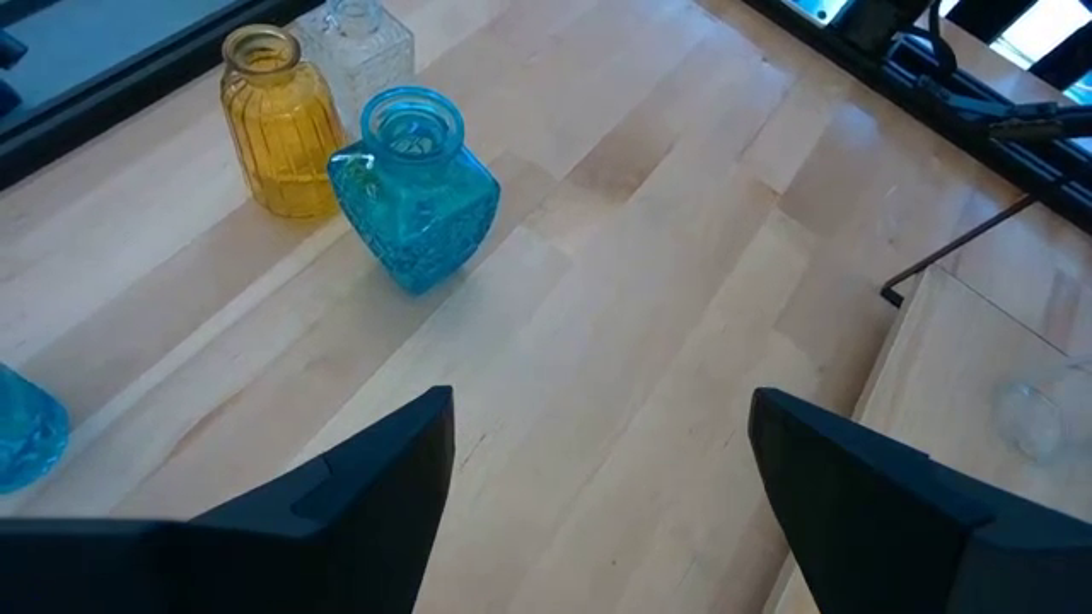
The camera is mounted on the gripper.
Let's figure out how wide the teal-blue vase seen at x=415, y=186 is.
7.2 centimeters
Depth to the teal squarish vase seen at x=31, y=415, please.
25.7 centimeters
Camera-to-yellow vase seen at x=275, y=91 range?
28.3 centimeters
What's the 3D distance the yellow vase seen at x=275, y=91 to the teal-blue vase seen at x=415, y=186?
9.4 centimeters
